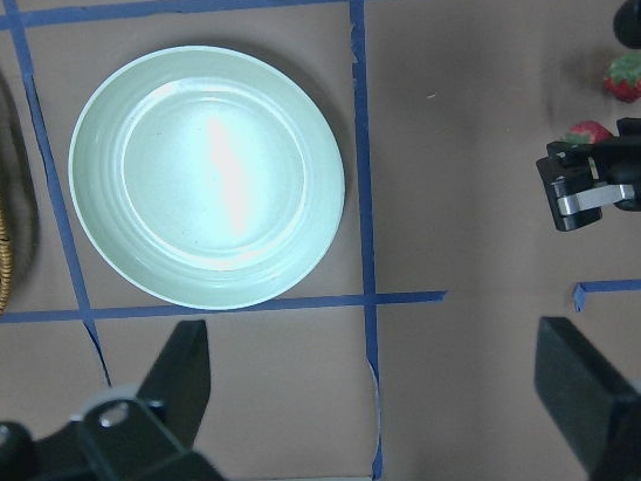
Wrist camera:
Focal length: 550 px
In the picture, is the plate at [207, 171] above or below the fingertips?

The plate at [207, 171] appears above the fingertips in the picture.

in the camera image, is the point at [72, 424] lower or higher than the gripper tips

The point at [72, 424] is lower in the camera image.

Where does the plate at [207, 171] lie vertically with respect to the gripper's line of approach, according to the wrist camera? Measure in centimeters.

0.7 cm up relative to the gripper axis.

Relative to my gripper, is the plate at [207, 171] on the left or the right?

Pretty sure it's left.

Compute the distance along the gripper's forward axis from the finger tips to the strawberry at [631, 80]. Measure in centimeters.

The strawberry at [631, 80] is 22.3 cm ahead.

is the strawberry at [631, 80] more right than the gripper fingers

Yes

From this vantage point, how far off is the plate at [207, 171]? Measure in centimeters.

Somewhere near 40.7 cm.

